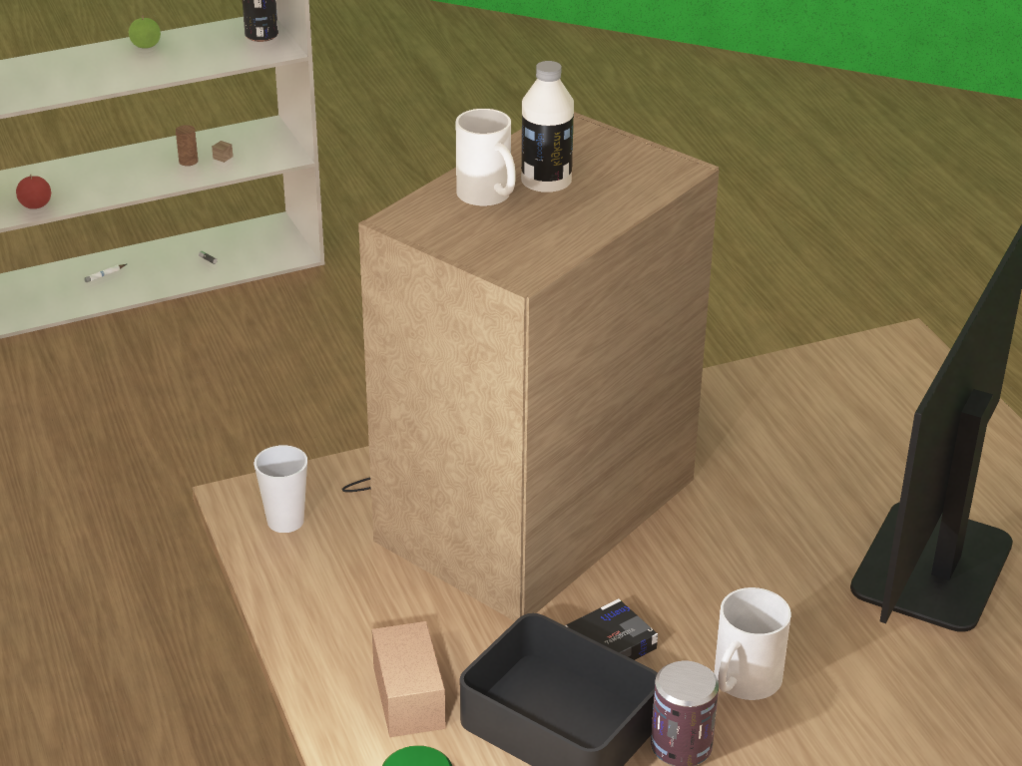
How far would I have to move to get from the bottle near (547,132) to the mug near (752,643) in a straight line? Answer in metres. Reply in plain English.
0.67 metres or so.
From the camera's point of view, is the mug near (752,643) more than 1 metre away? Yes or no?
yes
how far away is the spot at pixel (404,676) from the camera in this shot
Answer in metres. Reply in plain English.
2.24 metres, roughly.
